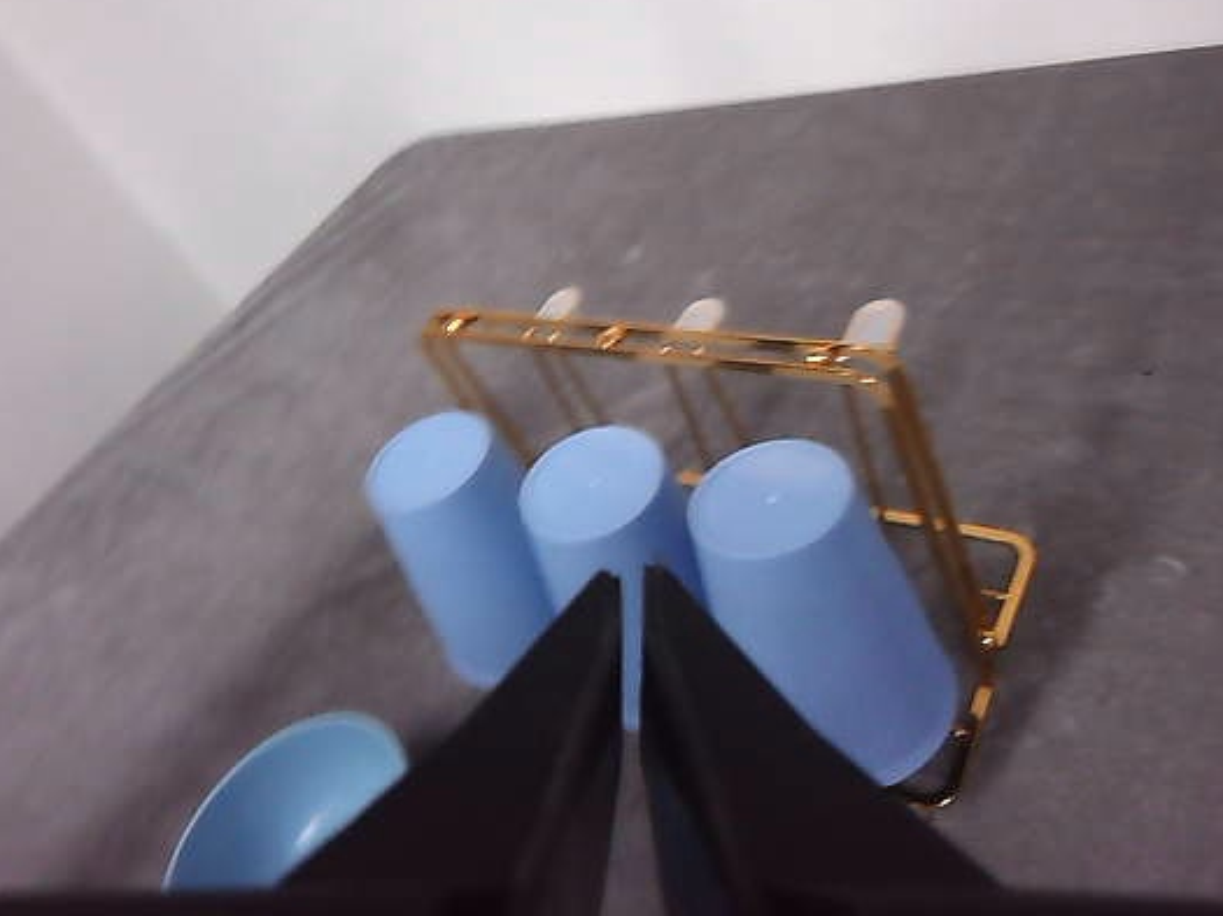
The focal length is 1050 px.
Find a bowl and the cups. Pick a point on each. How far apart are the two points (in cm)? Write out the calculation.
Bowl: pixel (294, 800), depth ≈ 49.5 cm
Cups: pixel (809, 590), depth ≈ 33.2 cm
Gap in the image plane ≈ 25.2 cm
Depth gap = 49.5 − 33.2 = 16.3 cm
Distance = √(gap in the image plane² + depth gap²) = √(25.2² + 16.3²) = 30.0 cm
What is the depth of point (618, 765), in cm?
11.5
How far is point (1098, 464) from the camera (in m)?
0.48
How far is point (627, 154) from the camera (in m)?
0.91
